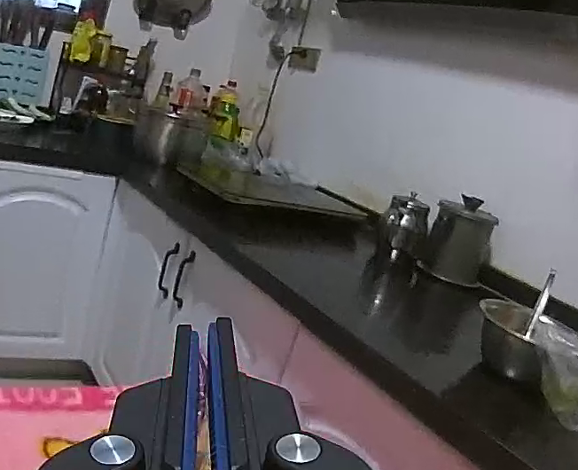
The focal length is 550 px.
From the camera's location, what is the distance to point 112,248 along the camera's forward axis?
4.651 feet

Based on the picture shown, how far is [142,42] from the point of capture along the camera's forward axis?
1.84 m

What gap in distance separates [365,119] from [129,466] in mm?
1500

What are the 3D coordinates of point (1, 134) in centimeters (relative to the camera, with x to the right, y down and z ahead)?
(-73.6, -26.1, 125.5)

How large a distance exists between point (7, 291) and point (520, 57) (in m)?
1.43

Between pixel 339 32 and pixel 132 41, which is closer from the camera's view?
pixel 339 32

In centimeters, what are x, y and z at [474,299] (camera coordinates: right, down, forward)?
(36.6, 12.5, 102.4)

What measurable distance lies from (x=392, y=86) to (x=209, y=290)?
79.0 centimetres

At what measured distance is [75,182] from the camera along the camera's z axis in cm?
134.7

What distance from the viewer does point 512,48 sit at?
1147 mm

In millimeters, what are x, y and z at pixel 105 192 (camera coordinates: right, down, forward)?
(-489, -112, 1400)

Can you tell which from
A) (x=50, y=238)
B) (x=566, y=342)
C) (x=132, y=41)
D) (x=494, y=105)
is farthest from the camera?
(x=132, y=41)

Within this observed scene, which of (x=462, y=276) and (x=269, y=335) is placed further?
(x=462, y=276)

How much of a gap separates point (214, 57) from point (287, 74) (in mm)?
360

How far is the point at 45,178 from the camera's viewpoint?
1296mm

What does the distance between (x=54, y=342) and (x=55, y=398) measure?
93.5cm

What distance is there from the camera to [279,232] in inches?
42.77

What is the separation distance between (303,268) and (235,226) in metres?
0.19

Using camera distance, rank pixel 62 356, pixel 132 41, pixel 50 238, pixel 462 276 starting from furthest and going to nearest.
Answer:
pixel 132 41, pixel 62 356, pixel 50 238, pixel 462 276

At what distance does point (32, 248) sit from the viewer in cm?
133.4

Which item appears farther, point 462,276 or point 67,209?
point 67,209

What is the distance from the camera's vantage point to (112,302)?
1.39 meters

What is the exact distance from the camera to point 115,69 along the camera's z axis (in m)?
1.75
